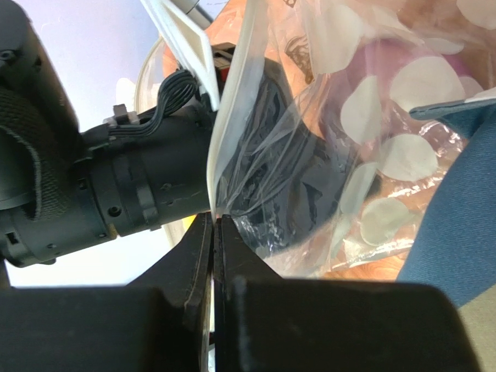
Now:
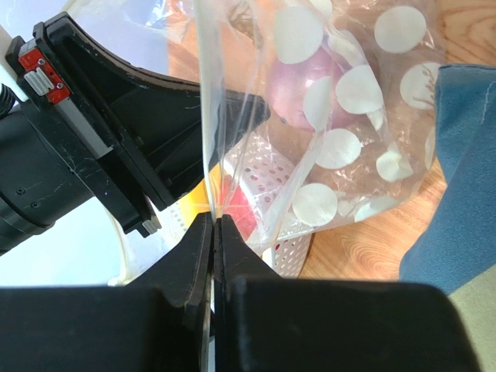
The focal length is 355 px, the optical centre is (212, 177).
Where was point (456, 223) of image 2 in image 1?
[441, 243]
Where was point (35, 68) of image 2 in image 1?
moved
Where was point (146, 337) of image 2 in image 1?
on the gripper
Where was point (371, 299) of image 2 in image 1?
on the gripper
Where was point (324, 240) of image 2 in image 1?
hidden
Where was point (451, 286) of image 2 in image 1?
hidden
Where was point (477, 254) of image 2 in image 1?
[464, 280]
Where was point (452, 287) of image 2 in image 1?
hidden
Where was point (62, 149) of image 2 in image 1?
moved
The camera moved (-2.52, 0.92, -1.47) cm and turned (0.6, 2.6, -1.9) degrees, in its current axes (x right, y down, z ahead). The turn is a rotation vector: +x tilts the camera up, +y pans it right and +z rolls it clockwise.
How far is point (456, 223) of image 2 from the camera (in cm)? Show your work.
Same point in image 1: (441, 243)
Lens distortion: small
Without the rotation = (441, 243) rotated by (-0.6, -2.6, 1.9) degrees = (417, 252)
Parallax in x = 417 - 456 = -39 px
Pixels from centre = 417 - 212 = 205 px
Depth = (focal length * move right - pixels from centre * move ahead) / parallax = (355 * (-2.52) - 205 * (-1.47)) / (-39) = (-894.6 - (-301.35)) / (-39) = -593.25 / (-39) = 15.2 cm
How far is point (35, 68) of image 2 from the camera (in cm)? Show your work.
Same point in image 1: it moved, so can't triangulate
Depth by eye: about 13.1 cm
